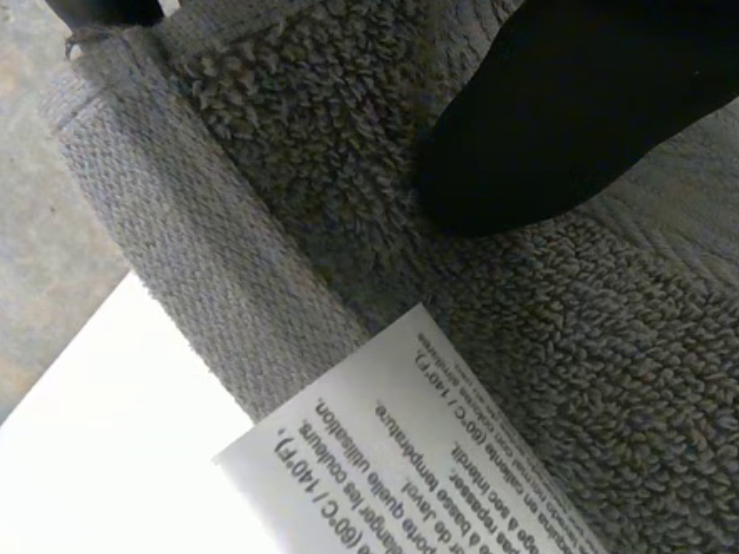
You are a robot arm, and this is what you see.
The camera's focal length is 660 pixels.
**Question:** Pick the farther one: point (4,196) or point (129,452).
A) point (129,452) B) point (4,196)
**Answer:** B) point (4,196)

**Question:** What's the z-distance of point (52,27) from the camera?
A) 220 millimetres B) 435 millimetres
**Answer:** B) 435 millimetres

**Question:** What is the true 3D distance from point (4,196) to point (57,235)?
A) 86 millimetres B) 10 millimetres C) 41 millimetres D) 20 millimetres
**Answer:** C) 41 millimetres

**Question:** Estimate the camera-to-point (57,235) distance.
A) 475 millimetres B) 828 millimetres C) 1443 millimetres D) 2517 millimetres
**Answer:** A) 475 millimetres

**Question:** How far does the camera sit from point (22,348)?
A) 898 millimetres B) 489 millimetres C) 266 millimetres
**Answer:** B) 489 millimetres

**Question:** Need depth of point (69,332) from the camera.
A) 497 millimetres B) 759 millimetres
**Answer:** A) 497 millimetres

